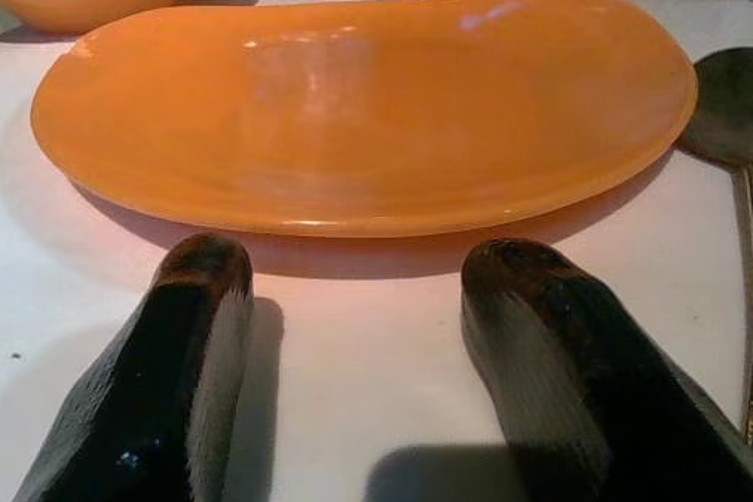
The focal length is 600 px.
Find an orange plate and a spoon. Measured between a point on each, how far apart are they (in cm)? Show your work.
Orange plate: pixel (421, 116), depth ≈ 19.7 cm
Spoon: pixel (737, 128), depth ≈ 15.9 cm
Difference across the image ≈ 7.8 cm
Depth difference = 19.7 - 15.9 = 3.8 cm
Straight-line distance = √(difference across the image² + depth difference²) = √(7.8² + 3.8²) = 8.7 cm
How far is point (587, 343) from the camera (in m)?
0.072
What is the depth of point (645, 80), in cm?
18.0
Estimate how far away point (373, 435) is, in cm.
9.0
